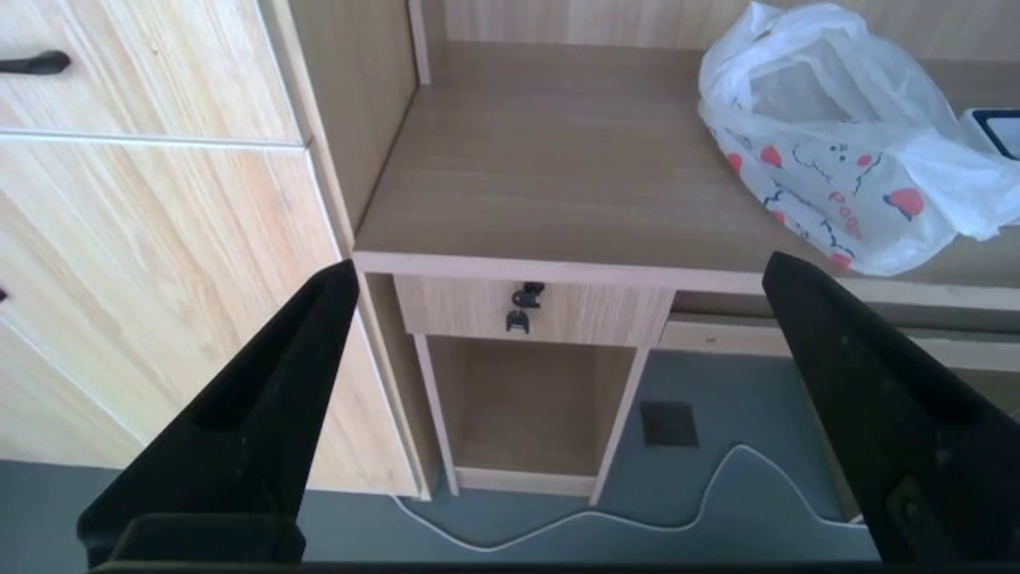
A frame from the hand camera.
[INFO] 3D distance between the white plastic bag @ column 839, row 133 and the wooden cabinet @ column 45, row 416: 1.155 m.
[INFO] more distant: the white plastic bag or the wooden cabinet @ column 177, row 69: The white plastic bag.
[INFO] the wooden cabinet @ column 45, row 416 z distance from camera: 0.832 m.
